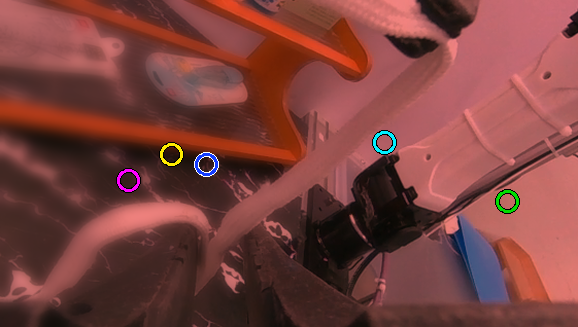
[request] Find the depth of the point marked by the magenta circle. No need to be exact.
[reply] Judging by eye, the point marked by the magenta circle is 0.40m from the camera.
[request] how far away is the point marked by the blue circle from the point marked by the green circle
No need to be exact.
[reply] Going straight from the point marked by the green circle to the point marked by the blue circle covers 2.82m.
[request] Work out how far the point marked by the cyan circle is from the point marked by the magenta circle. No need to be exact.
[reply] The Euclidean distance from the point marked by the cyan circle to the point marked by the magenta circle measures 0.53m.
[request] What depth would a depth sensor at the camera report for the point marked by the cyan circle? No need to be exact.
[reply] The distance from the camera to the point marked by the cyan circle is 0.82m.
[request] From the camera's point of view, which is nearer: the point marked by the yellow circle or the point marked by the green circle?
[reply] Between the point marked by the green circle and the point marked by the yellow circle, the nearer to the camera turns out to be the point marked by the yellow circle.
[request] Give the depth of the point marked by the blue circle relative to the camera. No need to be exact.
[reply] The estimated depth of the point marked by the blue circle from the camera is 0.50m.
